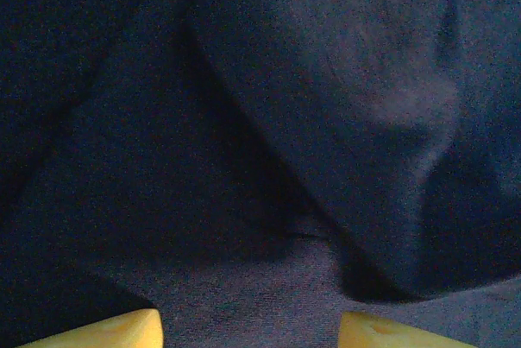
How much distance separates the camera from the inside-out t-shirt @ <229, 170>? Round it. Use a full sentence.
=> The image puts the inside-out t-shirt @ <229, 170> at a depth of 9 centimeters.
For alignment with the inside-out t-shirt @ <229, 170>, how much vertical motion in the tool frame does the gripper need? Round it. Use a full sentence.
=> Looking through the wrist camera, the vertical separation between the gripper's forward line and the inside-out t-shirt @ <229, 170> is 4 centimeters up.
